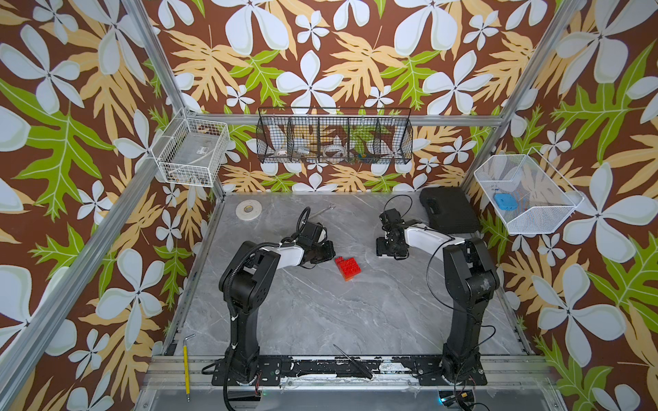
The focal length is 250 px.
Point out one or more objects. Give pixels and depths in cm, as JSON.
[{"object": "red long lego brick", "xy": [348, 268], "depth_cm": 94.3}, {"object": "black wire basket", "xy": [319, 135], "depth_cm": 98.6}, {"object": "metal combination wrench", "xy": [330, 207], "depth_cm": 118.6}, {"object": "white tape roll", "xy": [247, 209], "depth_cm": 115.7}, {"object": "black plastic case", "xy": [449, 210], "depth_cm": 109.6}, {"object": "blue object in basket", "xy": [505, 201], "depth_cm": 83.5}]
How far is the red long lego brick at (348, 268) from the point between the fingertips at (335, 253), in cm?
9.0
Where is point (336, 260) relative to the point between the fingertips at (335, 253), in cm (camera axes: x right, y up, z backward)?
0.5, -2.4, 2.1
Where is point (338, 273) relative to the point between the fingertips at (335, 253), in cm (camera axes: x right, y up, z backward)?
1.1, -7.0, 4.5
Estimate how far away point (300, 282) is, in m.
0.938
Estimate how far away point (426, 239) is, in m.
0.651
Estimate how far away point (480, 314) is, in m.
0.580
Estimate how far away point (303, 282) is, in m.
0.939
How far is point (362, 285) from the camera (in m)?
0.940
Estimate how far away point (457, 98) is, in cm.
90.9
